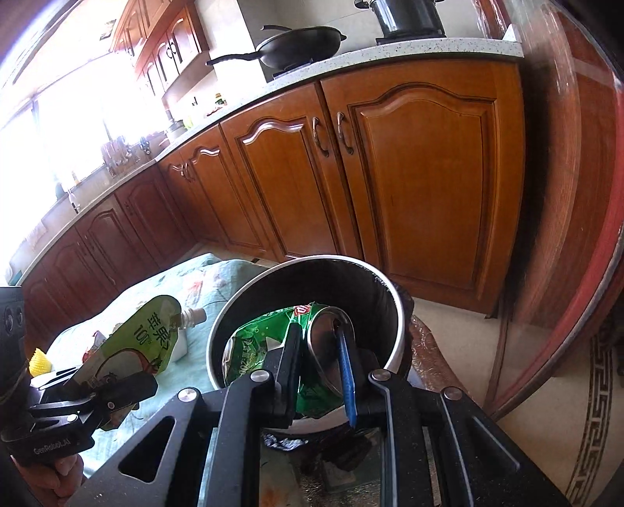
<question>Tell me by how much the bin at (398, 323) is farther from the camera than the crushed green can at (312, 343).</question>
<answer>6.9 centimeters</answer>
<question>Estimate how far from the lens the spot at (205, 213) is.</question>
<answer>118.2 centimeters</answer>
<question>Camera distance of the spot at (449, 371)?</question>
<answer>39.4 centimeters</answer>
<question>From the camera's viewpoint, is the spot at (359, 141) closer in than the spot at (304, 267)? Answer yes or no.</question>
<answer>No</answer>
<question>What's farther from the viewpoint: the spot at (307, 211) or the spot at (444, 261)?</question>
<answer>The spot at (307, 211)</answer>
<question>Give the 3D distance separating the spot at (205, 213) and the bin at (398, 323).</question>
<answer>125.0 centimeters</answer>
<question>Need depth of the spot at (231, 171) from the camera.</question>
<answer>82.8 centimeters</answer>
